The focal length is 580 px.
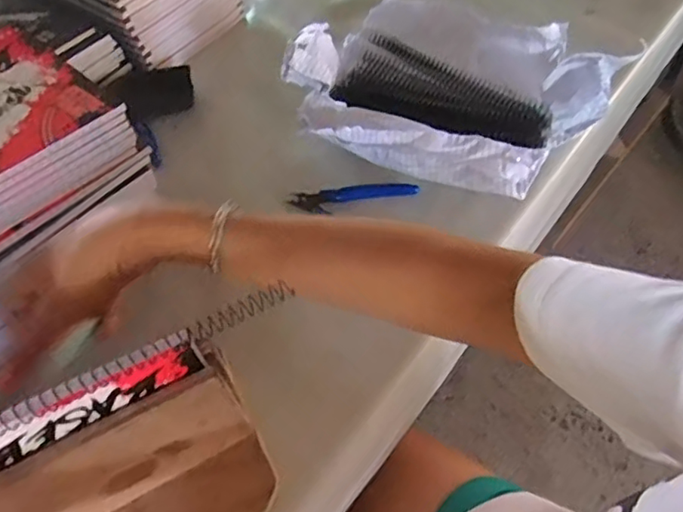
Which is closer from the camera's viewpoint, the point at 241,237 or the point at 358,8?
the point at 241,237

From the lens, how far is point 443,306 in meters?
0.35

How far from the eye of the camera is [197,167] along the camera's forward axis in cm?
61.0

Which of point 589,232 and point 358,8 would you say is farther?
point 589,232

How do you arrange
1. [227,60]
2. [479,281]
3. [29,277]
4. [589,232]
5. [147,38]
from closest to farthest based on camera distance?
[479,281]
[29,277]
[147,38]
[227,60]
[589,232]

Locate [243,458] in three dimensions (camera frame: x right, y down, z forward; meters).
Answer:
(-0.071, 0.147, 0.439)

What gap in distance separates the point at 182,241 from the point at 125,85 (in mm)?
383

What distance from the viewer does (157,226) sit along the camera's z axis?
35.3 cm

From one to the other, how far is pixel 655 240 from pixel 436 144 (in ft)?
4.21

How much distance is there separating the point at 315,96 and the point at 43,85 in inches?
9.36

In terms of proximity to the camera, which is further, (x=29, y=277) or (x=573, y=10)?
(x=573, y=10)

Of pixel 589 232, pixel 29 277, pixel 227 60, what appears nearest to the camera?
pixel 29 277

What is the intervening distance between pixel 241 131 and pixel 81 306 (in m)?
0.31

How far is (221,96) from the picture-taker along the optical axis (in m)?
0.66

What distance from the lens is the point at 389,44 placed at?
0.67 metres

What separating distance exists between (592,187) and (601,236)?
0.20 meters

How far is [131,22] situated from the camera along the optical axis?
1.971 feet

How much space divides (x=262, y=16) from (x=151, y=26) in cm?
17.0

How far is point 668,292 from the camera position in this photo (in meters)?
0.27

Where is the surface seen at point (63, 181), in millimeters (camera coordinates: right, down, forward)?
(-196, -53, 422)

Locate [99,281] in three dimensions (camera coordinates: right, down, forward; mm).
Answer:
(-144, 15, 358)

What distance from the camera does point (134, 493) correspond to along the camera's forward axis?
404 mm

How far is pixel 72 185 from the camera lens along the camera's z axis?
0.43 meters
